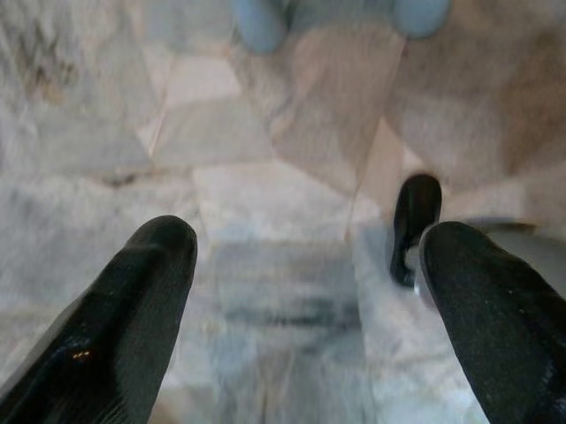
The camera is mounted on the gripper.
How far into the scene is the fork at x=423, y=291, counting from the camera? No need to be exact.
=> No fork in this image.
Of the spot at pixel x=133, y=194 and the spot at pixel x=477, y=50, which one is farther from the camera?
=> The spot at pixel x=133, y=194.
does the floor at x=265, y=185 sit further than 51 centimetres away from the lens
True or false?
=> True.
